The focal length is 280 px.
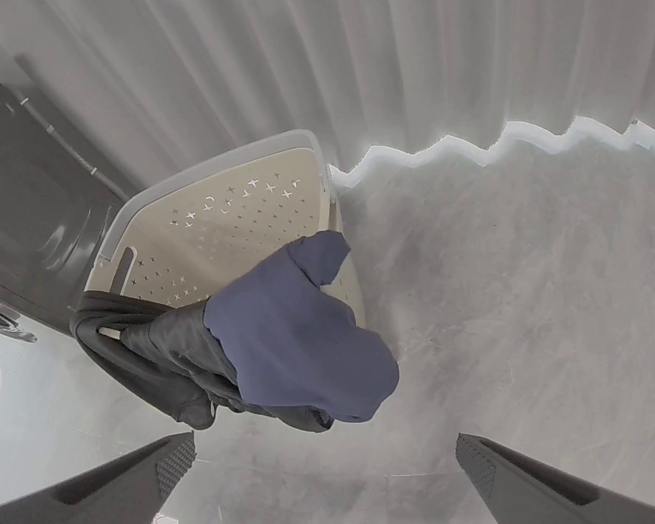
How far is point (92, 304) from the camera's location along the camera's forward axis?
333mm

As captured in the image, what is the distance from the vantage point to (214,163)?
1.332 feet

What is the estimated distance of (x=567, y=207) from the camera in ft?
1.906

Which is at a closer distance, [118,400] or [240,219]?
[240,219]

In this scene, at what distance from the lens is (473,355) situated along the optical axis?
18.77 inches

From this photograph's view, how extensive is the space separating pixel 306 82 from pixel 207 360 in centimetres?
62.8

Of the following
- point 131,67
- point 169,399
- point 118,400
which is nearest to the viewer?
point 169,399

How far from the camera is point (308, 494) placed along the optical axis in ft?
1.366

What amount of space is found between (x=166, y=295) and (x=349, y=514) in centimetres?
53.6

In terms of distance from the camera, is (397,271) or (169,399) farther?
(397,271)

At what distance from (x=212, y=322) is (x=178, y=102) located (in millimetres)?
708

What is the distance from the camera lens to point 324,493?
16.22 inches

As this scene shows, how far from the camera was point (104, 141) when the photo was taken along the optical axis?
66.4 centimetres

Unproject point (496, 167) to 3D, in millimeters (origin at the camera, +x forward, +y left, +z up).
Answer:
(714, -469, 272)

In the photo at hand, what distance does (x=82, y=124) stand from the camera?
0.597 m

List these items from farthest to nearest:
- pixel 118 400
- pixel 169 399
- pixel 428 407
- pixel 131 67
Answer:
pixel 118 400 > pixel 131 67 > pixel 428 407 > pixel 169 399

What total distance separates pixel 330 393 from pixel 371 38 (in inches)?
27.77

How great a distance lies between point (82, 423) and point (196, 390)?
72.4 centimetres

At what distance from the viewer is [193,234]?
52.5 cm

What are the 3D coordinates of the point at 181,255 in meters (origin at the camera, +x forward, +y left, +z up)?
(0.545, 0.302, 0.019)

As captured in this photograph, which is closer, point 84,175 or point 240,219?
point 240,219

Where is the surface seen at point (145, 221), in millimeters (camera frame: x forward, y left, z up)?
(462, 332, 81)

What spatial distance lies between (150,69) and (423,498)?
109.1cm
